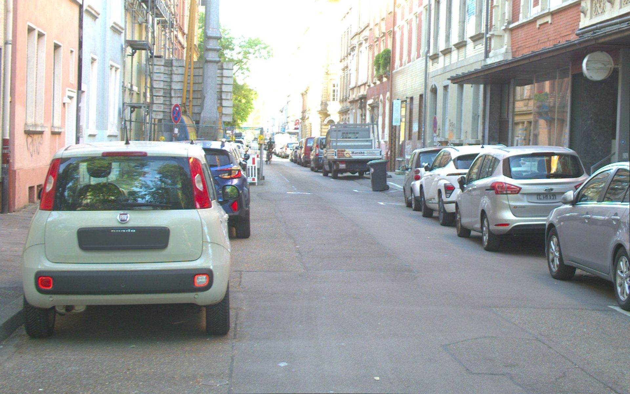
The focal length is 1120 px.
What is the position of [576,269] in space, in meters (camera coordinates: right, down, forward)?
(3.13, 0.90, 13.37)

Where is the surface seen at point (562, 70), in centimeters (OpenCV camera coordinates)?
(622, -302, 2799)

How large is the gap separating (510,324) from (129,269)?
3.58 metres

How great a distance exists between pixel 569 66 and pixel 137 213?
1953cm

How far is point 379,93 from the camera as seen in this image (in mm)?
71103

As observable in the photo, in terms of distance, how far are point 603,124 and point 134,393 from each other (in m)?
19.8

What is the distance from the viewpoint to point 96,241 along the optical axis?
8.44 metres

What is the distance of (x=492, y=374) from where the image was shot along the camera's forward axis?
7.63 m

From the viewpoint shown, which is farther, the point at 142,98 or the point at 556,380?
the point at 142,98

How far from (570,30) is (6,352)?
21834 millimetres

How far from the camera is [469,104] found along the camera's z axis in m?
41.1

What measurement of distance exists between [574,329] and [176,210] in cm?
376

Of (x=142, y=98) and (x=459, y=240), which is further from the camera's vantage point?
(x=142, y=98)

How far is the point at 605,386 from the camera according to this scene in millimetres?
7459

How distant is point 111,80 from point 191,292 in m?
25.7

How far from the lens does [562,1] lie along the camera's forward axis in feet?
96.2

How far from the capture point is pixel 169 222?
8489 mm

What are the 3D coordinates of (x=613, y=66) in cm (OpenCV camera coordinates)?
(578, -242, 2165)

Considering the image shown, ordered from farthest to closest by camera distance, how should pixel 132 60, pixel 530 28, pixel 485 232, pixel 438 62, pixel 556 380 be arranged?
1. pixel 438 62
2. pixel 132 60
3. pixel 530 28
4. pixel 485 232
5. pixel 556 380

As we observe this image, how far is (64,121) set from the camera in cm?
2643

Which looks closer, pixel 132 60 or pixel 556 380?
pixel 556 380

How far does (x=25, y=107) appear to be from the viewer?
2063cm

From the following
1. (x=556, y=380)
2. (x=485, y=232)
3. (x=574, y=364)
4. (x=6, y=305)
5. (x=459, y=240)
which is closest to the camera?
(x=556, y=380)
